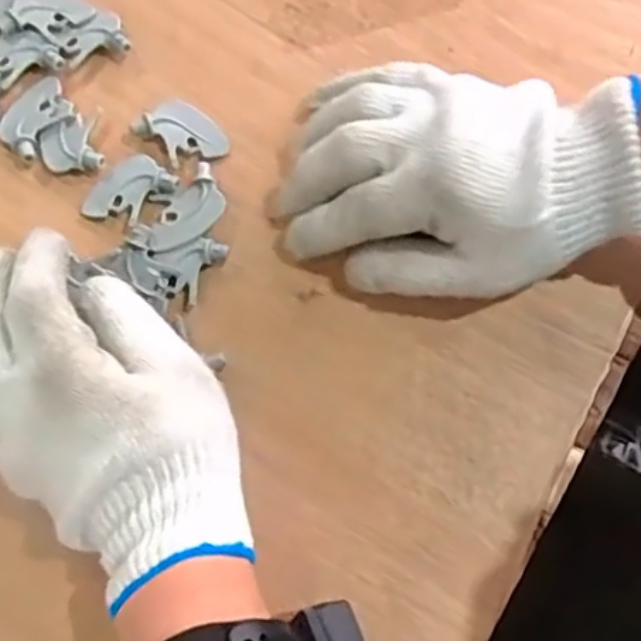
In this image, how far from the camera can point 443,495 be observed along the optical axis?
371 mm

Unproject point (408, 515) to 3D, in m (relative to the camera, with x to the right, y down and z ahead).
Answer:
(0.041, 0.090, 0.369)

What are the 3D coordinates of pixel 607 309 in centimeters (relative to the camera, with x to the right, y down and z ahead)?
(14.1, -0.6, 39.3)

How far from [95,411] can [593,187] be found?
0.228 metres

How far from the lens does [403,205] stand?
0.351 meters

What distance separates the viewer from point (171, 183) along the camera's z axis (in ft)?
1.332

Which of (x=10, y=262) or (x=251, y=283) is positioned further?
(x=251, y=283)

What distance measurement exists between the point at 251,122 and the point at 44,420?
0.639ft

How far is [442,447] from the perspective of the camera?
1.233ft

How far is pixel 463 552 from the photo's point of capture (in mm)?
364

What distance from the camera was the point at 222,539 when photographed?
316 mm

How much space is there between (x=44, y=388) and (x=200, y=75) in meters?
0.199

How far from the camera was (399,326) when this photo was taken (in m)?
0.392

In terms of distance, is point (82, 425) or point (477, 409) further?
point (477, 409)

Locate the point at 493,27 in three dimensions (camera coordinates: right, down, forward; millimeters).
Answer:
(93, -158, 435)

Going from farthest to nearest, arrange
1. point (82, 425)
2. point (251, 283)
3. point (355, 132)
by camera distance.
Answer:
point (251, 283)
point (355, 132)
point (82, 425)

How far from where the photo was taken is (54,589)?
0.366m

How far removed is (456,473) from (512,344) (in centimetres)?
6.9

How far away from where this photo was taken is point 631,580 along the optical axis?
2.054 ft

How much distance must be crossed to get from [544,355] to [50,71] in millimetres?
294

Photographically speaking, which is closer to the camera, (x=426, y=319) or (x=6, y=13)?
(x=426, y=319)

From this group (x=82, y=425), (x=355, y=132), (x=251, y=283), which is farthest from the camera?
(x=251, y=283)

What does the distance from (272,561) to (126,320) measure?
0.415 ft
